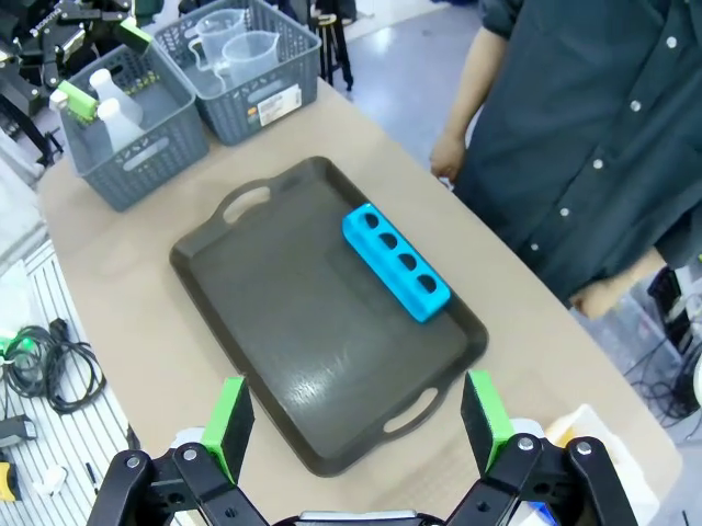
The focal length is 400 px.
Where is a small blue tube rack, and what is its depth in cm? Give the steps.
Position in the image: (394, 260)
Edge pixels: (352, 212), (438, 310)
Span in pixels = √((438 − 352)² + (310 − 212)²) = 130 px
Physical span ≈ 17.1 cm
Depth = focal length × physical span / span in pixels = 400 × 17.1 / 130 = 52.6 cm
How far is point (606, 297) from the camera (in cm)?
60.8
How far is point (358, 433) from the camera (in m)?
0.473
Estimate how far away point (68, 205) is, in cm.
61.2
